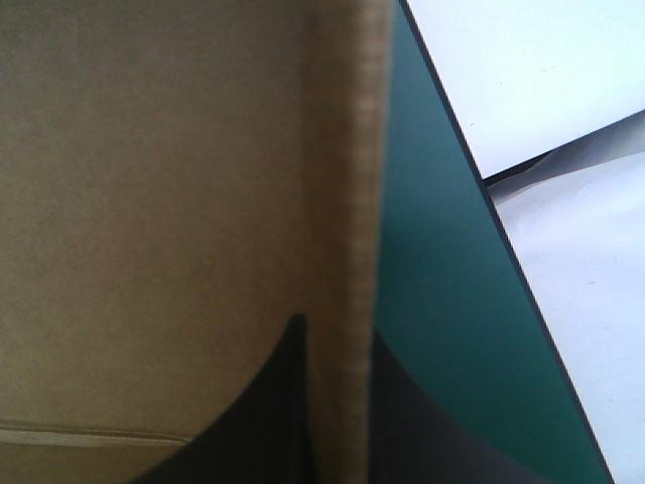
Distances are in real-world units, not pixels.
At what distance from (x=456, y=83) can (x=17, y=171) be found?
7.05 inches

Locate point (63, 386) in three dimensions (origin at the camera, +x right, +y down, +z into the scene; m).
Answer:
(-0.094, 0.061, 0.184)

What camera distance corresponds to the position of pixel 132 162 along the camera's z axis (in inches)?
6.74

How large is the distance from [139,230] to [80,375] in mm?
59

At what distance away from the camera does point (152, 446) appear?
183 millimetres

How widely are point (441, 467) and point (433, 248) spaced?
0.422ft

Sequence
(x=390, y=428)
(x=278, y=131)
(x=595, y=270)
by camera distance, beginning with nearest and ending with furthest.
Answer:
1. (x=390, y=428)
2. (x=278, y=131)
3. (x=595, y=270)

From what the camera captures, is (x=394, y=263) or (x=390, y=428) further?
(x=394, y=263)

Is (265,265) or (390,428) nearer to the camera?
(390,428)

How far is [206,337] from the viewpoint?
18.0 centimetres

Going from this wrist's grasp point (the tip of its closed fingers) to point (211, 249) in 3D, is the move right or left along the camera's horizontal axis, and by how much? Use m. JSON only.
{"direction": "left", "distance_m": 0.040}

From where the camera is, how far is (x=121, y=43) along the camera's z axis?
16.5cm

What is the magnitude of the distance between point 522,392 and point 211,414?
11.9 cm

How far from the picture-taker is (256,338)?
179mm

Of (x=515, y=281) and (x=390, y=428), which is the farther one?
(x=515, y=281)

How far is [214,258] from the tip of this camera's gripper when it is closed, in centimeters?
6.9

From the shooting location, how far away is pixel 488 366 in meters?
0.193

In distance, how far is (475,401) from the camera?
7.69 inches

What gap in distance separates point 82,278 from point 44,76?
0.070m

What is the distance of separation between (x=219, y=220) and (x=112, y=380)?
71 mm

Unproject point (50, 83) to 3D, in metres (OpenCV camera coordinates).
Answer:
(-0.090, -0.045, 0.168)

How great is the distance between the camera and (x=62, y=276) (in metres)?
0.178

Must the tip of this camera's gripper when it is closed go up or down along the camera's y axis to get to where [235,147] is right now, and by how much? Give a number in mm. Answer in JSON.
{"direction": "up", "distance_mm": 56}

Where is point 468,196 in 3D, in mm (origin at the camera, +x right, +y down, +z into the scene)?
(54, -8, 184)

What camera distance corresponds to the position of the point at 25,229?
17.5 centimetres

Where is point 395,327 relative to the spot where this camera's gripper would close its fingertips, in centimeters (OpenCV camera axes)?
(2.7, 0.9, 6.8)

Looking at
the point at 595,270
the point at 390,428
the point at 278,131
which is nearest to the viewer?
the point at 390,428
